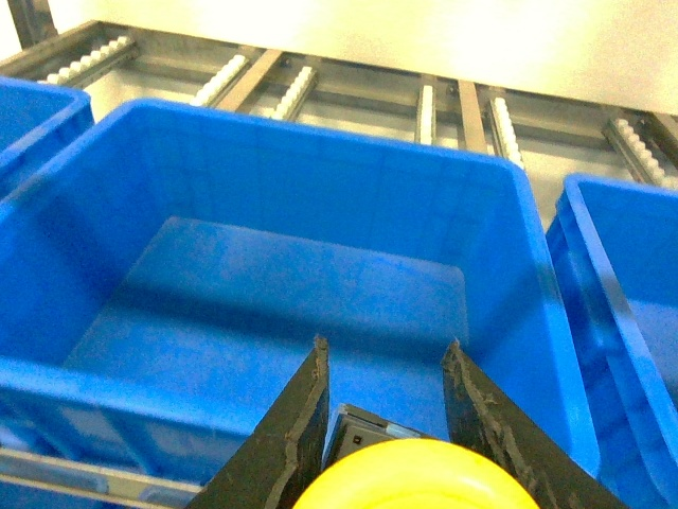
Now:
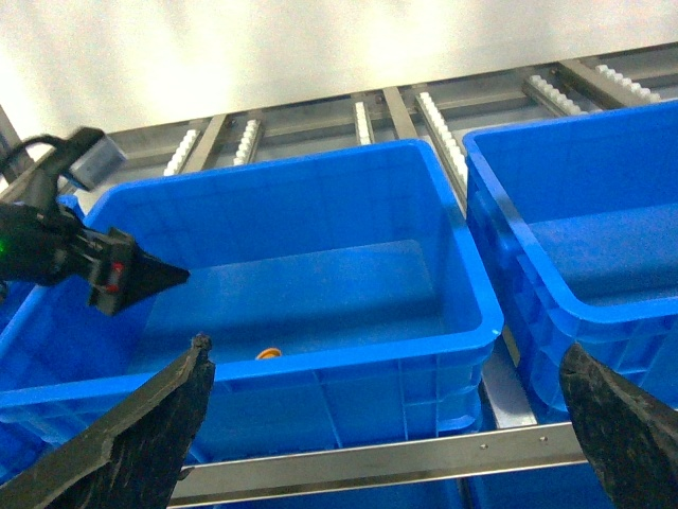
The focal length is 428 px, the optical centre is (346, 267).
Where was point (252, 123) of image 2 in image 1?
[308, 71]
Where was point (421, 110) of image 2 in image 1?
[491, 117]
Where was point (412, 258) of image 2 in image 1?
[452, 289]
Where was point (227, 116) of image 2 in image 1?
[283, 53]
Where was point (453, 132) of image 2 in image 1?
[521, 152]
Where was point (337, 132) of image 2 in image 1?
[394, 109]
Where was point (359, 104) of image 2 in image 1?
[428, 88]
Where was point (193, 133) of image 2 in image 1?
[241, 59]
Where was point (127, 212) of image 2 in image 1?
[145, 134]
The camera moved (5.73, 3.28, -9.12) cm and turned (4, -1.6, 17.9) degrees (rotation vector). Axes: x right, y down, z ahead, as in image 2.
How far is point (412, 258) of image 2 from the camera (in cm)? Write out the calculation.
In image 1: (452, 289)
Lens distortion: small
Without the rotation = (452, 289) rotated by (-4, 1.6, -17.9) degrees = (471, 283)
Shift in x = 471 - 412 = 59 px
Pixels from centre = 471 - 346 = 125 px
Depth = (focal length · move right - pixels from centre · move ahead) / shift = (428 · 5.73 - 125 · (-9.12)) / 59 = (2452.44 - (-1140)) / 59 = 3592.44 / 59 = 60.9 cm
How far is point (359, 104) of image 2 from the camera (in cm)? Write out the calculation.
In image 1: (428, 88)
Lens distortion: small
Without the rotation = (428, 88) rotated by (-4, 1.6, -17.9) degrees = (385, 103)
Shift in x = 385 - 359 = 26 px
Pixels from centre = 385 - 346 = 39 px
Depth = (focal length · move right - pixels from centre · move ahead) / shift = (428 · 5.73 - 39 · (-9.12)) / 26 = (2452.44 - (-355.68)) / 26 = 2808.12 / 26 = 108.0 cm
